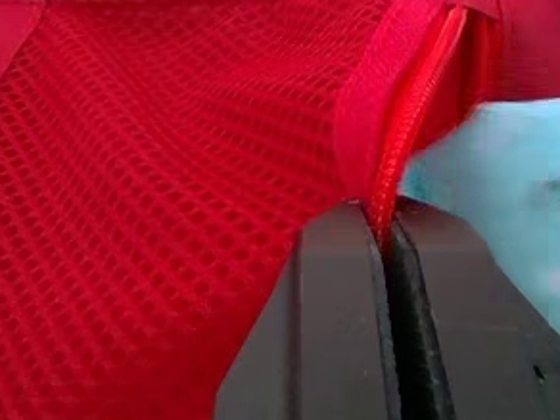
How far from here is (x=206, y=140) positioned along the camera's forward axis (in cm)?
14.7

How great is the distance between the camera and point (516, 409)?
6.1cm

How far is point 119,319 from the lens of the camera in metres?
0.125

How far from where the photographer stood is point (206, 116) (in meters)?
0.152

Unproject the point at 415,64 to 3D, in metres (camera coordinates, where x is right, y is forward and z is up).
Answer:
(0.021, 0.114, 0.022)

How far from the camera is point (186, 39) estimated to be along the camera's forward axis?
17.6 cm

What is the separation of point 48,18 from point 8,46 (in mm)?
13

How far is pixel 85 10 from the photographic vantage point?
0.193 meters

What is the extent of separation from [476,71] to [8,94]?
111mm

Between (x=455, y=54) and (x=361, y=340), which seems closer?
(x=361, y=340)

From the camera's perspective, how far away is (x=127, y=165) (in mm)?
149

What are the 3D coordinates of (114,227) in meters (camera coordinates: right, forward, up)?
(-0.030, 0.140, -0.003)

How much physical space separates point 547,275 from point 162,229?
65 millimetres

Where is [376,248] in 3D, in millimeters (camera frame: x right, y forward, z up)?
(10, 80, -4)

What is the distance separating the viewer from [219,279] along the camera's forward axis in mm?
123

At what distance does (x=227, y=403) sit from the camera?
64mm

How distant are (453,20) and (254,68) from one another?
5.2 centimetres

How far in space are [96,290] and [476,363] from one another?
82mm

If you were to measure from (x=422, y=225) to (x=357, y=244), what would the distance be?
0.039ft
